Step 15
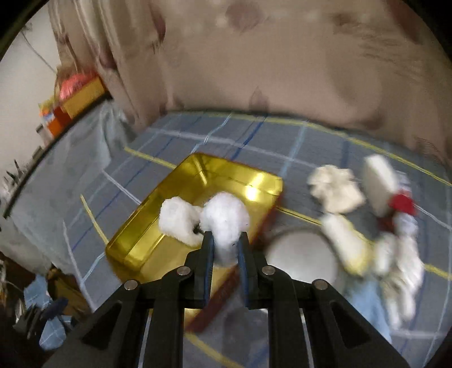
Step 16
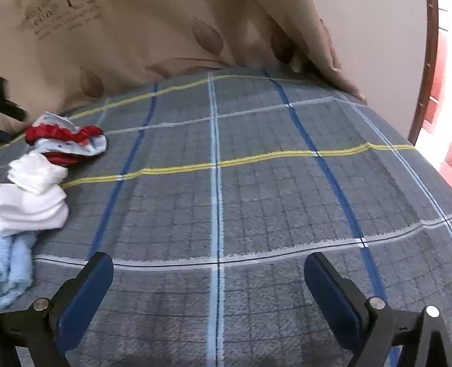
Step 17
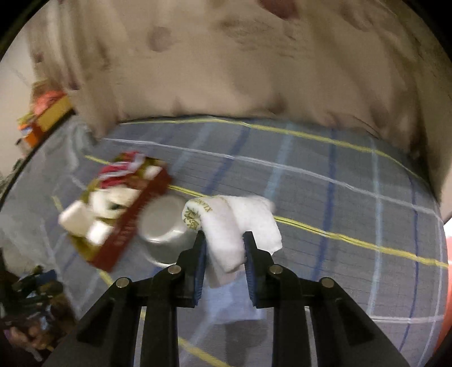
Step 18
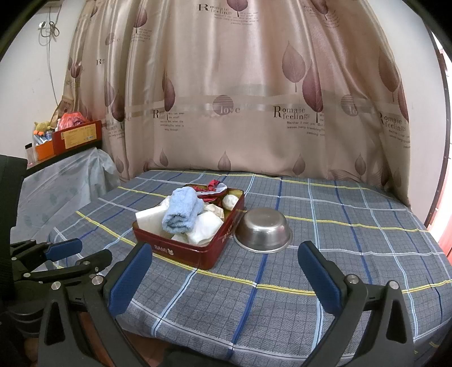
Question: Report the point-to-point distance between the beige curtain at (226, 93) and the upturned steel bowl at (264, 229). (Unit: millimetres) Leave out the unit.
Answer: 494

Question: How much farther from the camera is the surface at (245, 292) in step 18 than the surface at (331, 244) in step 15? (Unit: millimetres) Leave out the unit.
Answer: 64

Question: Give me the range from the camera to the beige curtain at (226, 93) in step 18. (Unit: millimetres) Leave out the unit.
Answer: 557

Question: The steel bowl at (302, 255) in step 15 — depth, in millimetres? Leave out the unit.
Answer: 163

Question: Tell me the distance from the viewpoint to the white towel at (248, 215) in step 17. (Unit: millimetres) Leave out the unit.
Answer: 148

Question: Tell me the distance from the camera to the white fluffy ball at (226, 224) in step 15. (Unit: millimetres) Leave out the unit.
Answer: 114

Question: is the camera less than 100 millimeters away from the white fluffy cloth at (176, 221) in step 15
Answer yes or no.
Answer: No.

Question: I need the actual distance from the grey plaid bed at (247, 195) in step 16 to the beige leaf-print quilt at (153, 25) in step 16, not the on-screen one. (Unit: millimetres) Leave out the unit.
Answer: 376

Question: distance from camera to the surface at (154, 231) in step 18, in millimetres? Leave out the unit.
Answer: 313

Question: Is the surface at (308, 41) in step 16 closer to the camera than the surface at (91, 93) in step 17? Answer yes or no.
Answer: Yes.

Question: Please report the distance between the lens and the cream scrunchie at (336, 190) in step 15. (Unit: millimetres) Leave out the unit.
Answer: 209

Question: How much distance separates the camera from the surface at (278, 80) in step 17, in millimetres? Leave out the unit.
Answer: 295

